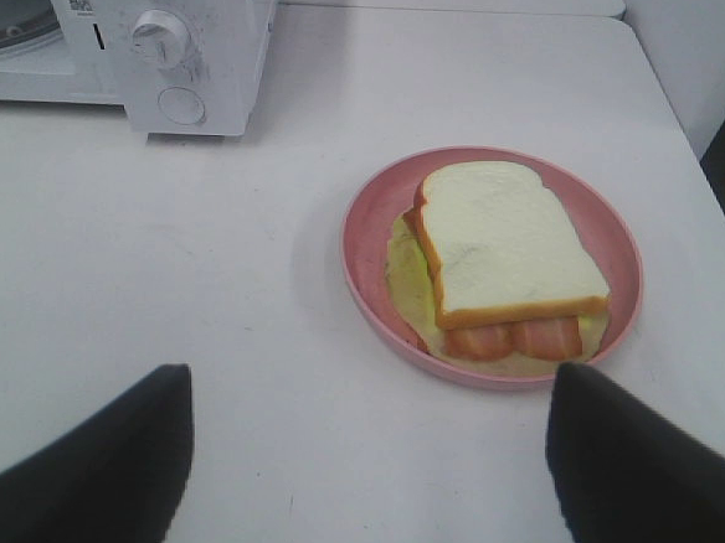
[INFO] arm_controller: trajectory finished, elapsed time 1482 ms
Is the sandwich at (x=498, y=246) or is the spot at (x=320, y=79) the farther one from the camera? -> The spot at (x=320, y=79).
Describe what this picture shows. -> A sandwich sits on a round pink plate on a pale surface, with part of a grey appliance with a knob behind it and two dark gripper fingers in the foreground.
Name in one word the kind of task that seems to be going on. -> Cooking
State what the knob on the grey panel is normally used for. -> It is normally turned to adjust a setting on the appliance.
Does the camera see the spot at (x=30, y=9) at a greater distance than the round pink plate at (x=373, y=284)? True or false? -> True.
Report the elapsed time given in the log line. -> 1482 ms
